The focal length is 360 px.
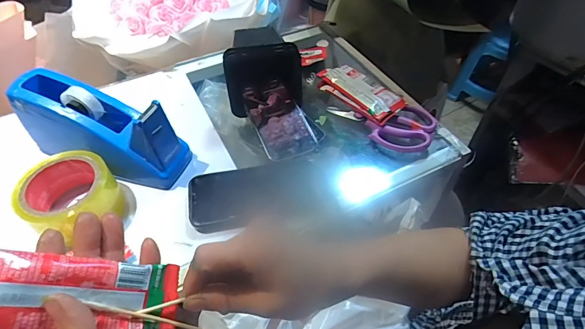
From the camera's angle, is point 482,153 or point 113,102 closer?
point 113,102

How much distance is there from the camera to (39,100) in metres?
0.441

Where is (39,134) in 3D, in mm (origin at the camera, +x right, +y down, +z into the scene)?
(-339, -40, 483)

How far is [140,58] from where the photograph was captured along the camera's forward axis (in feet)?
2.618

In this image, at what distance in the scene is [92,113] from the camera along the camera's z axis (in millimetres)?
444

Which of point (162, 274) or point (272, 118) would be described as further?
point (272, 118)

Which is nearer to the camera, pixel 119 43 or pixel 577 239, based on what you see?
pixel 577 239

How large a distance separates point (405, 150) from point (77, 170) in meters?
0.426

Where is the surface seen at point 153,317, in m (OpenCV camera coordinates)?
(-0.088, 0.096, 0.227)

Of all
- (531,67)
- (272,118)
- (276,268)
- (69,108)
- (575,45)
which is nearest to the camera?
(276,268)

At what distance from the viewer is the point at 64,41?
100.7 centimetres

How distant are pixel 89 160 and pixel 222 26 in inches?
18.08

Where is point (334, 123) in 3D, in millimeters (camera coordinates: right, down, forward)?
(71, -70, 606)

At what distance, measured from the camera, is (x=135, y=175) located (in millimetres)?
463

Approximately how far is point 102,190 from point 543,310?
440 millimetres

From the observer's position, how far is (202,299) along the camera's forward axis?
240mm

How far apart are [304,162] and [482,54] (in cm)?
141.2

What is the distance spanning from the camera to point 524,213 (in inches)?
14.12

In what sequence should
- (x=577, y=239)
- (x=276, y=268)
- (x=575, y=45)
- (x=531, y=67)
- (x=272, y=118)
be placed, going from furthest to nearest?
(x=531, y=67), (x=575, y=45), (x=272, y=118), (x=577, y=239), (x=276, y=268)

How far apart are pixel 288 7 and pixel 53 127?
1194mm

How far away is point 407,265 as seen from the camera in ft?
1.038

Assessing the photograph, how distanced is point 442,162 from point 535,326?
294 mm

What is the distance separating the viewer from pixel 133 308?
0.730 ft
